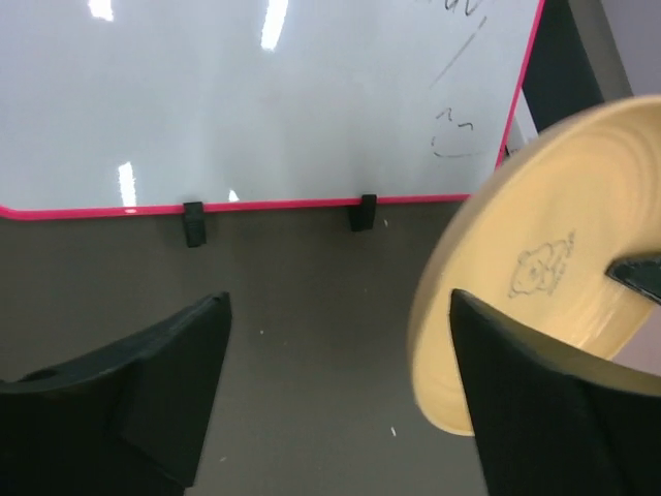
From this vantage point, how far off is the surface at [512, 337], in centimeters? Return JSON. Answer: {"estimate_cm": 9.7}
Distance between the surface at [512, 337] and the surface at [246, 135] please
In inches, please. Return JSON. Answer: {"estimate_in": 9.2}
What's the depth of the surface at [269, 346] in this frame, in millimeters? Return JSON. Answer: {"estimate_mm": 316}
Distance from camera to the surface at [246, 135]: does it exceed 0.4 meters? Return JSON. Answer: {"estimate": false}
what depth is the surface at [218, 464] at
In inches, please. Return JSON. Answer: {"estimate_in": 11.2}
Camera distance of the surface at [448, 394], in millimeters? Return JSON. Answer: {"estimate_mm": 211}
